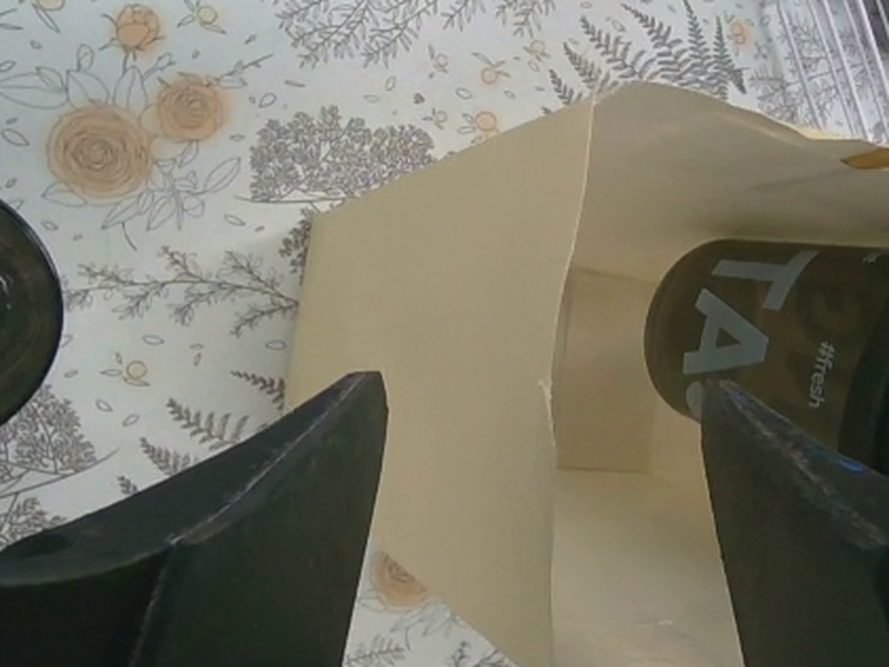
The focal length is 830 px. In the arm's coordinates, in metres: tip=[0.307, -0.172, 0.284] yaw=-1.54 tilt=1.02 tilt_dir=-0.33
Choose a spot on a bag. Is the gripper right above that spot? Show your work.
Bag: at (514, 494)
Going straight down, the gripper lands at: (261, 360)
Gap right in the picture ≈ 0.006 m
Gap up in the picture ≈ -0.022 m
Picture right, in the arm's axes = (cos(yaw), sin(yaw)) = (cos(-1.54), sin(-1.54)) = (0.031, -1.000)
Picture up, in the arm's axes = (-sin(yaw), cos(yaw)) = (1.000, 0.031)
Move = gap right × picture right + gap up × picture up = 0.006 × (0.031, -1.000) + (-0.022) × (1.000, 0.031) = (-0.022, -0.007) m
Goal = tip + move = (0.307, -0.172) + (-0.022, -0.007) = (0.285, -0.179) m
Length of the move = √((-0.022)² + (-0.007)²) = 0.023 m
Lined up (within 0.02 m)? 0.023 ≥ 0.02, so no
